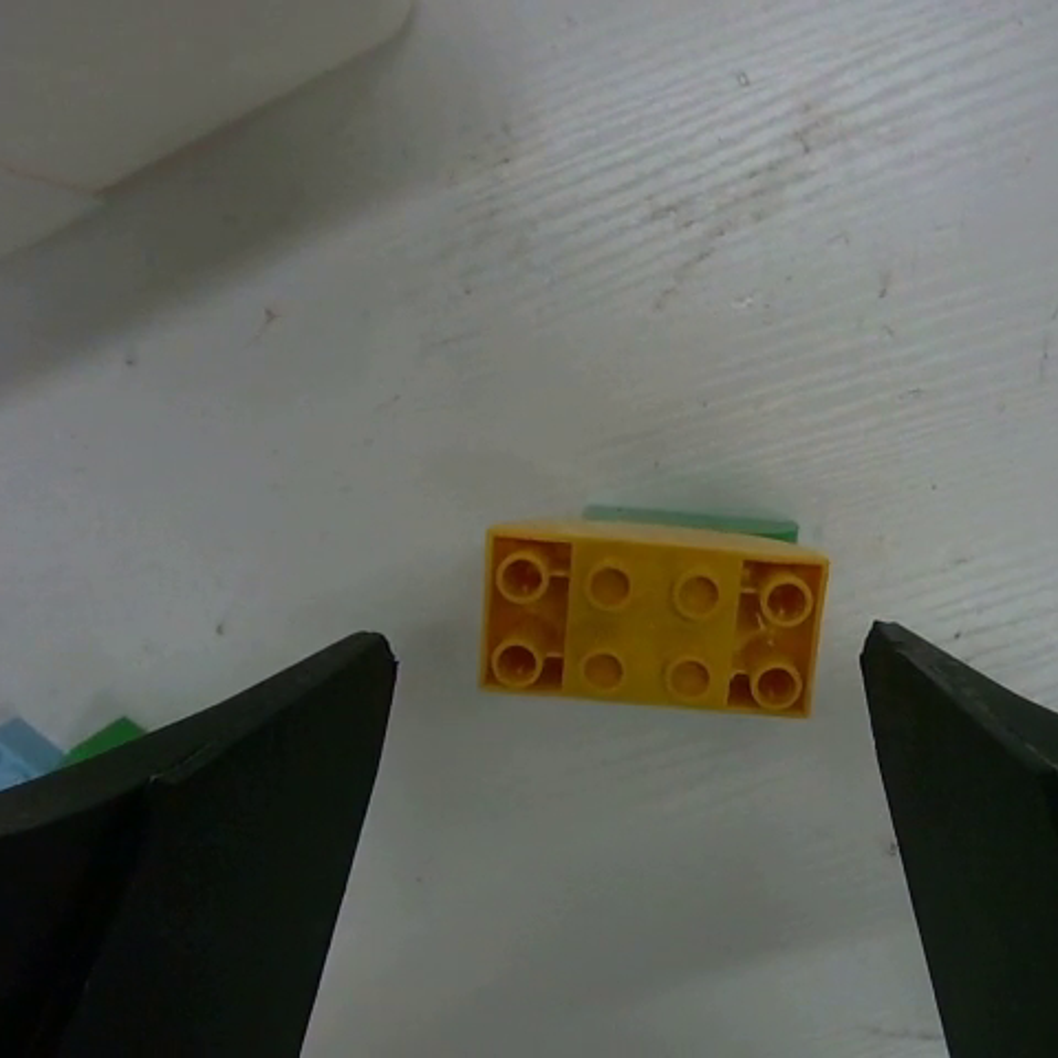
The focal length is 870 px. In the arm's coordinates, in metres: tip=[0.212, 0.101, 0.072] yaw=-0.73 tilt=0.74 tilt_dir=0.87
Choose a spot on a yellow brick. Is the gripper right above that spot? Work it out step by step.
Yellow brick: at (655, 616)
Spot straight below the gripper: (630, 631)
Offset right in the image ≈ 0.004 m
Offset up in the image ≈ 0.003 m
Image right, in the arm's axes = (cos(yaw), sin(yaw)) = (cos(-0.73), sin(-0.73)) = (0.745, -0.667)
Image up, in the arm's axes = (-sin(yaw), cos(yaw)) = (0.667, 0.745)
Move = offset right × image right + offset up × image up = 0.004 × (0.745, -0.667) + 0.003 × (0.667, 0.745) = (0.005, 0.000) m
New position = tip + move = (0.212, 0.101) + (0.005, 0.000) = (0.217, 0.101) m
Distance to move = √(0.005² + 0.000²) = 0.005 m
Lined up (within 0.02 m)? 0.005 < 0.02, so yes
